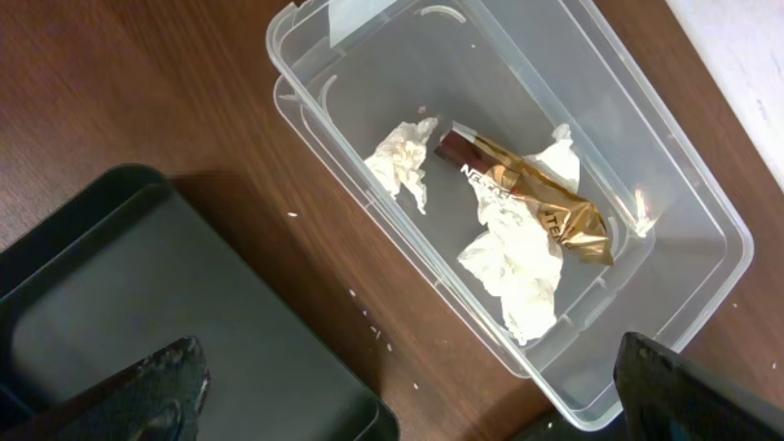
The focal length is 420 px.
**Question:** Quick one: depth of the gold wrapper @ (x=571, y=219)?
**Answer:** Roughly 0.331 m.

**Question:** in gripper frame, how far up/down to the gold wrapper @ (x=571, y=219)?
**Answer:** You'd move 0.080 m down.

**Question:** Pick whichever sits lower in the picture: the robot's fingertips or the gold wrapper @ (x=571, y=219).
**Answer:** The robot's fingertips are lower in the picture.

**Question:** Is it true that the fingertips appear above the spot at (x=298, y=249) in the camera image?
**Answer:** No.

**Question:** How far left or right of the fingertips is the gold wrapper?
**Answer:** 0.123 m right, more or less.

